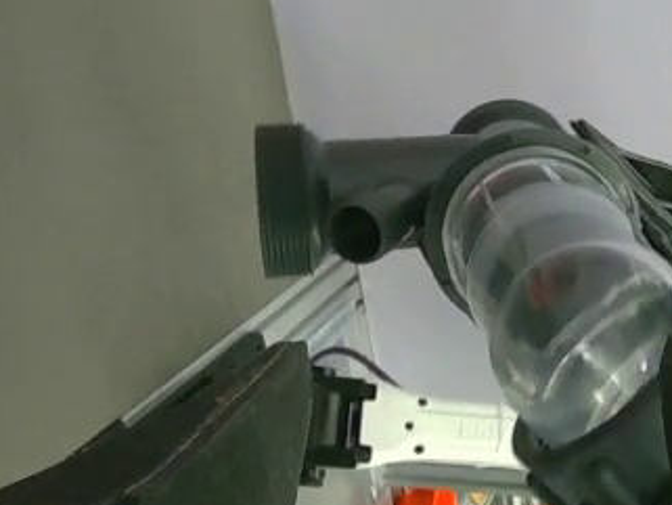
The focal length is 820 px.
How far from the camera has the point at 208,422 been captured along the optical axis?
0.11 m

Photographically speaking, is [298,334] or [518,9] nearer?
[518,9]

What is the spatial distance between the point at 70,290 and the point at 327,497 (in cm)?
41.5

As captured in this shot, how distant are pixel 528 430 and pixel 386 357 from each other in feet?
2.68

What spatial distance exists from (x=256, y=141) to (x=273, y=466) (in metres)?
0.18

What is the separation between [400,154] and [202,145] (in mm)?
445

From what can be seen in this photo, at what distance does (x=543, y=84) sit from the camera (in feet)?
2.50

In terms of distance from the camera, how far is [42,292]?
0.57 m

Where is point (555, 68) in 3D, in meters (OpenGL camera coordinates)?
(0.208, 0.175, -0.753)

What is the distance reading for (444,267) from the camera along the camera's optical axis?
0.858 ft

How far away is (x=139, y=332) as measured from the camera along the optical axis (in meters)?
0.65

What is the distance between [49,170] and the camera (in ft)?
1.88

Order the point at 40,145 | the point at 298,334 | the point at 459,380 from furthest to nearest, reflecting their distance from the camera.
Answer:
1. the point at 459,380
2. the point at 298,334
3. the point at 40,145

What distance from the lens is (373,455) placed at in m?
0.60

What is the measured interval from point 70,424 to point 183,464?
1.726 feet

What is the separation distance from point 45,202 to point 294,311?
319 mm

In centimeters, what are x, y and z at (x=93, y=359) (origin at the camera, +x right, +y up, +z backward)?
(-16.6, -7.4, -60.5)

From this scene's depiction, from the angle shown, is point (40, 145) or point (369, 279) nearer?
point (40, 145)

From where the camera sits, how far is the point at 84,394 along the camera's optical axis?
23.57 inches

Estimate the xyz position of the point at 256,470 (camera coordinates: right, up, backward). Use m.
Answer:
(-0.011, -0.031, -0.120)

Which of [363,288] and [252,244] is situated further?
[363,288]

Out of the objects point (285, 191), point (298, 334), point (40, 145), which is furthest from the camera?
point (298, 334)

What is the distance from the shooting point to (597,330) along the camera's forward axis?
0.17 meters
